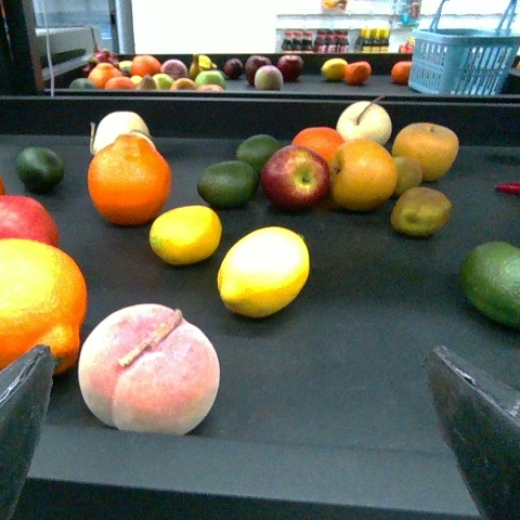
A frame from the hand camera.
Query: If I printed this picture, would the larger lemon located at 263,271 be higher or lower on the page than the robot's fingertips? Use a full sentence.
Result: The larger lemon located at 263,271 is higher in the picture.
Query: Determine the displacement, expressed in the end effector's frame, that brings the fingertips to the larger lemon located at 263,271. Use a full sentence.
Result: The gripper should go 43 millimetres right, 109 millimetres down and 224 millimetres forward.
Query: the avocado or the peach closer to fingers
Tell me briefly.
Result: It's the peach that's closer.
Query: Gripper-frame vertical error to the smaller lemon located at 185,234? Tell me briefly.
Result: It's 117 millimetres down in the gripper's frame.
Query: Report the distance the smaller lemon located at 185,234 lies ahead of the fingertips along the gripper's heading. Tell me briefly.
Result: 308 millimetres from the fingertips.
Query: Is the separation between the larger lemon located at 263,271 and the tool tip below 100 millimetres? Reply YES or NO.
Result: NO.
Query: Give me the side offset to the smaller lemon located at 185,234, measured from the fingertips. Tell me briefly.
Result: Roughly 23 millimetres left.
